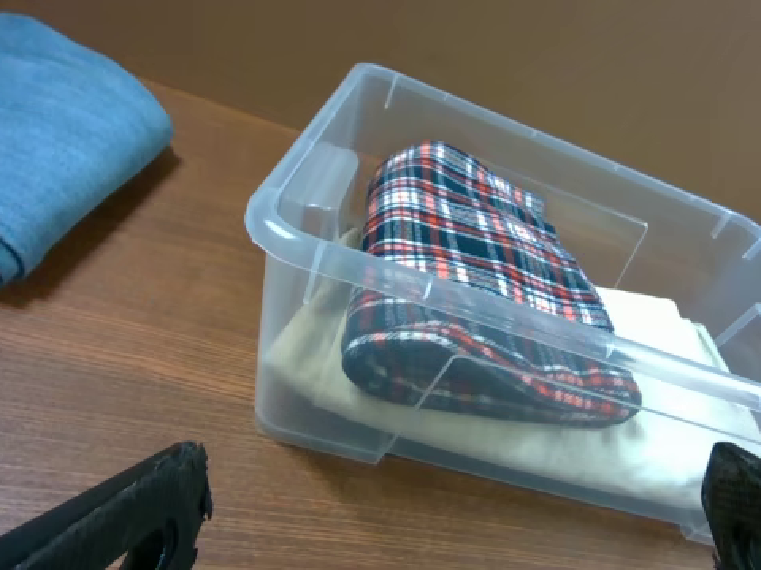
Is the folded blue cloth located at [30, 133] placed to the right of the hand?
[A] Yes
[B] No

[B]

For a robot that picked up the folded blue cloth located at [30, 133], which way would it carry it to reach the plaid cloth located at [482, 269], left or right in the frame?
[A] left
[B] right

[B]

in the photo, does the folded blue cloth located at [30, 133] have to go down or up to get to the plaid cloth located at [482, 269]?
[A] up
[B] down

[B]

